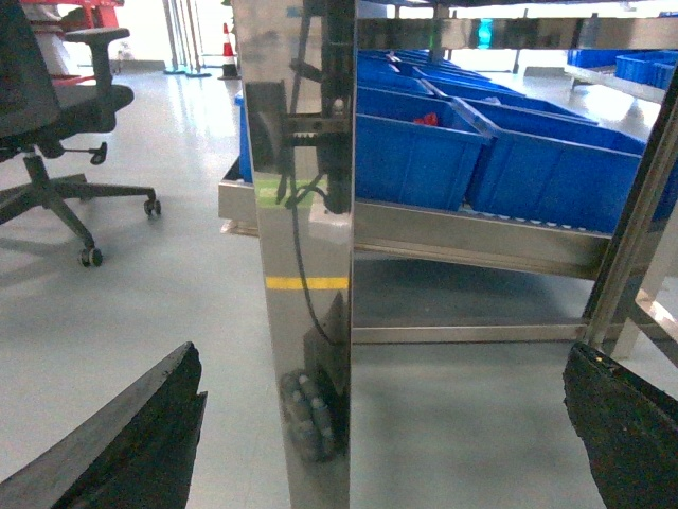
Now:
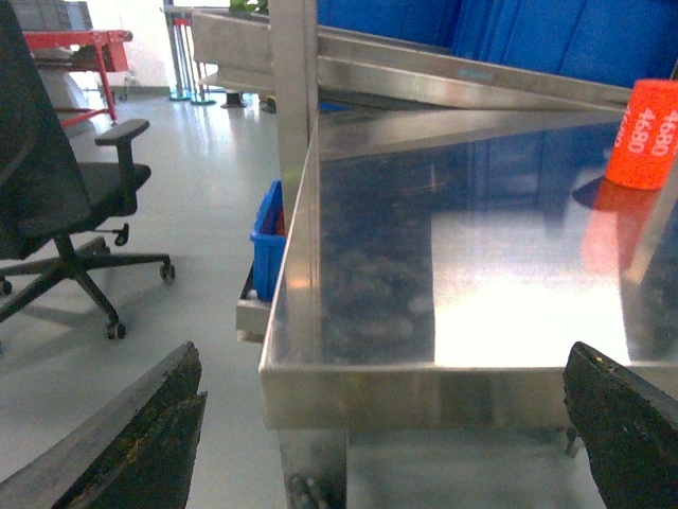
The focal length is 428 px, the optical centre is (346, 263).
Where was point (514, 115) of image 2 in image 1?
out of view
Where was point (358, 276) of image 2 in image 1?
out of view
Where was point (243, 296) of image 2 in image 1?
[228, 179]
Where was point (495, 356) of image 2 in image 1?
out of view
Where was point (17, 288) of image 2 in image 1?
out of view
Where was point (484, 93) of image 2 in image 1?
out of view
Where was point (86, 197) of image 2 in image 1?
[55, 98]
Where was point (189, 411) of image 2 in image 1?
on the gripper
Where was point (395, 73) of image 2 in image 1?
out of view
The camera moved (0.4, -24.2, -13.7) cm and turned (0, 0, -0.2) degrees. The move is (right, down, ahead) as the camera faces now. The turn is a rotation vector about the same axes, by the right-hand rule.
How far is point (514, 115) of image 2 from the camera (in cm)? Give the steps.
Same point in image 1: out of view, so can't triangulate
Estimated depth ≈ 64.5 cm
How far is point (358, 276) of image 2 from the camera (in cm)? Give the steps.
Same point in image 1: out of view, so can't triangulate
Estimated depth ≈ 25.4 cm
